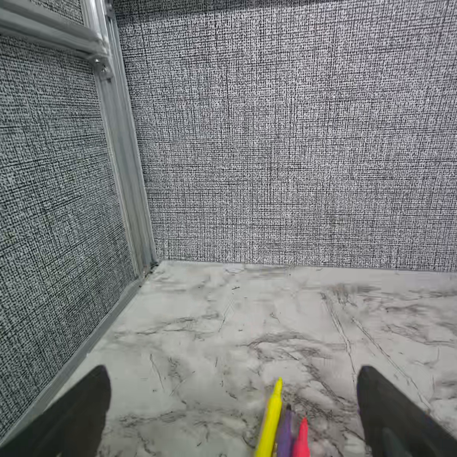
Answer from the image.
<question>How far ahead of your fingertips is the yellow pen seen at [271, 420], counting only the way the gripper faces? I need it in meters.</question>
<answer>0.082 meters</answer>
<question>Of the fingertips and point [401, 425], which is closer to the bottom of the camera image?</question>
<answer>point [401, 425]</answer>
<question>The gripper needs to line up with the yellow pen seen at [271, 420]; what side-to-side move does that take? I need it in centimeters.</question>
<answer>right by 3.9 centimeters</answer>
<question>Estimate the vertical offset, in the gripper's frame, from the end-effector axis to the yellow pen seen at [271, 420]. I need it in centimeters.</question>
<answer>down by 17.7 centimeters</answer>
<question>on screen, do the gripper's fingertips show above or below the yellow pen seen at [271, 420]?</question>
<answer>above</answer>
